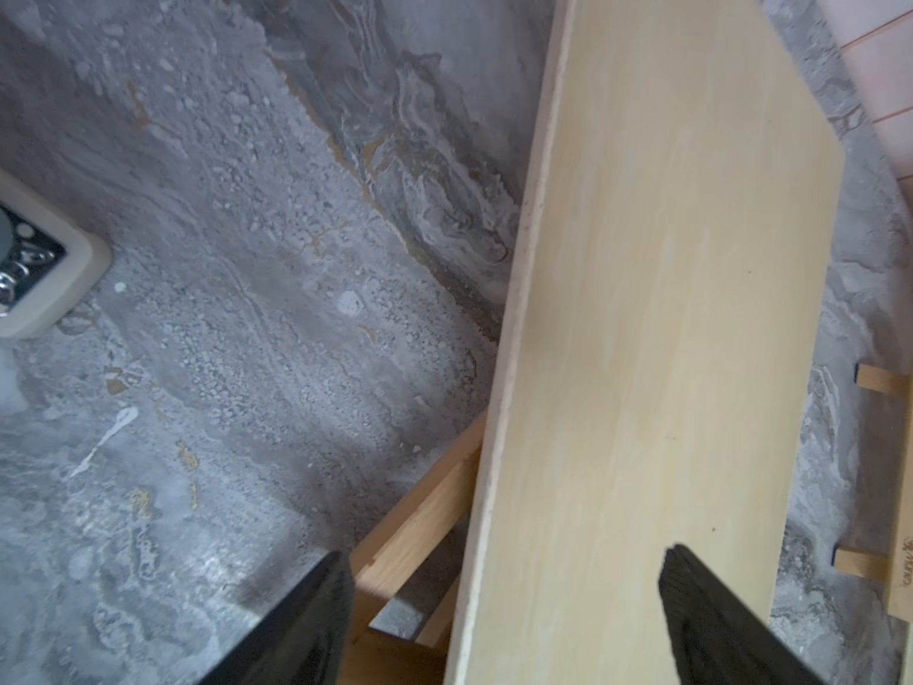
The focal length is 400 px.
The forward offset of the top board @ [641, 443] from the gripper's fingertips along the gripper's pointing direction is seventy-four millimetres.
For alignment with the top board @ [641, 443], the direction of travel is right.
